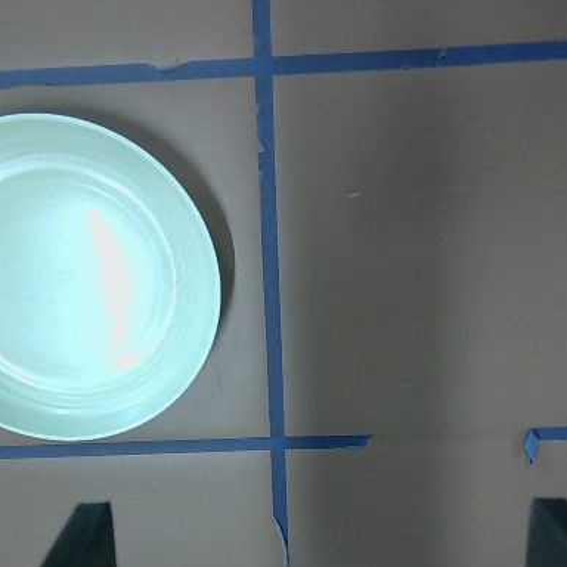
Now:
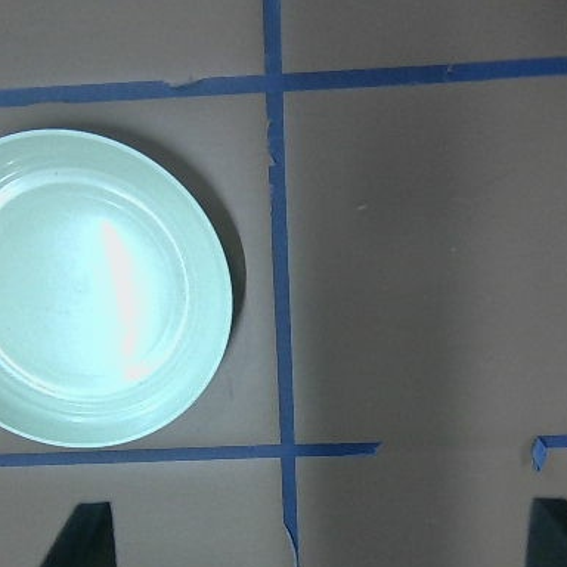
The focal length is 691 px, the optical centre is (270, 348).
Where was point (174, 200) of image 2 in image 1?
[161, 187]
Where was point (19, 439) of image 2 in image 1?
[4, 432]
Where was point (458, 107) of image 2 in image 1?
[452, 92]
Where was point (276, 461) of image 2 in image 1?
[266, 454]
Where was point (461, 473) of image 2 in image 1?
[453, 465]
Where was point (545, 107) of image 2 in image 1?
[541, 92]
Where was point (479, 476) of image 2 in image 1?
[471, 468]
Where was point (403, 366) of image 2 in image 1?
[395, 358]
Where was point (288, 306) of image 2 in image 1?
[278, 296]
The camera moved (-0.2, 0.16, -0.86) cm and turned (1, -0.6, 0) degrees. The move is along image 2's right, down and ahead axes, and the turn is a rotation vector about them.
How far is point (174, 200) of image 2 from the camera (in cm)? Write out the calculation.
In image 1: (161, 187)
Lens distortion: small
Corrected for the turn = (161, 187) rotated by (-1, 0.6, 0) degrees = (169, 200)
Disparity in x = 169 - 174 = -5 px, too small to triangulate
Depth by eye: about 40.3 cm
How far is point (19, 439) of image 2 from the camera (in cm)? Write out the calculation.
In image 1: (4, 432)
Lens distortion: small
Corrected for the turn = (4, 432) rotated by (-1, 0.6, 0) degrees = (12, 444)
Disparity in x = 12 - 19 = -7 px, too small to triangulate
Depth by eye: about 48.0 cm
